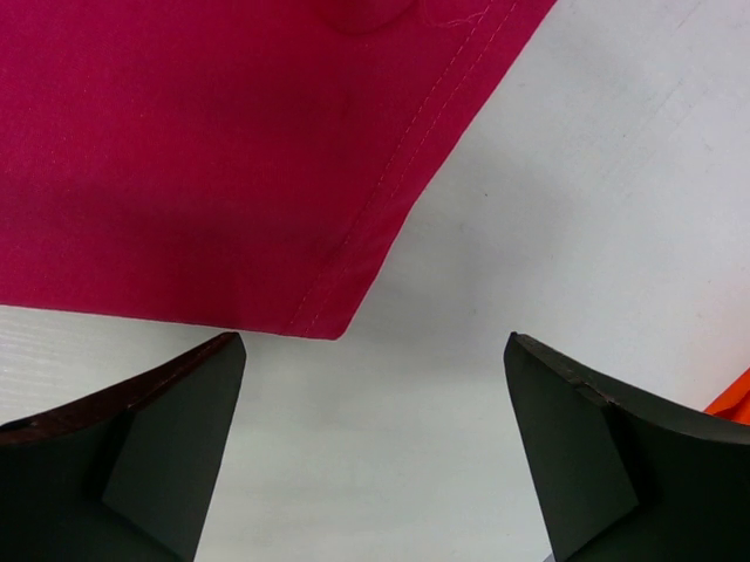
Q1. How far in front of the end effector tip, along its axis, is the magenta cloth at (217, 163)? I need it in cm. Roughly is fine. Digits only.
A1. 2

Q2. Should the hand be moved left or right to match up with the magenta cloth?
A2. left

